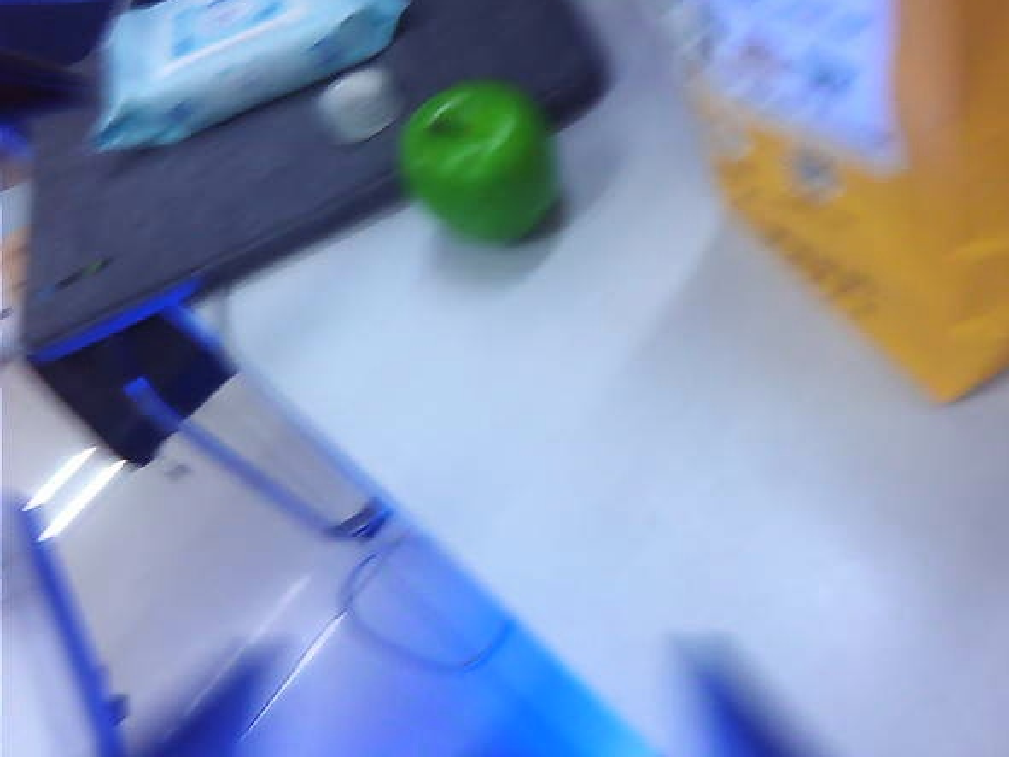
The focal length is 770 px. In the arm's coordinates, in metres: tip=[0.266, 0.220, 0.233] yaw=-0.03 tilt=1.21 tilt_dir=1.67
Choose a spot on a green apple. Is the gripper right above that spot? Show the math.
Green apple: pixel (475, 151)
Going straight down, the gripper lands: below the picture
Offset right in the picture ≈ -0.084 m
Offset up in the picture ≈ 0.274 m
Picture right, in the arm's axes = (cos(yaw), sin(yaw)) = (cos(-0.03), sin(-0.03)) = (1.000, -0.030)
Picture up, in the arm's axes = (-sin(yaw), cos(yaw)) = (0.030, 1.000)
Move = offset right · picture right + offset up · picture up = -0.084 · (1.000, -0.030) + 0.274 · (0.030, 1.000) = (-0.076, 0.277) m
Goal = tip + move = (0.266, 0.220) + (-0.076, 0.277) = (0.190, 0.497) m
Length of the move = √((-0.076)² + 0.277²) = 0.287 m
Lined up (within 0.02 m)? 0.287 ≥ 0.02, so no
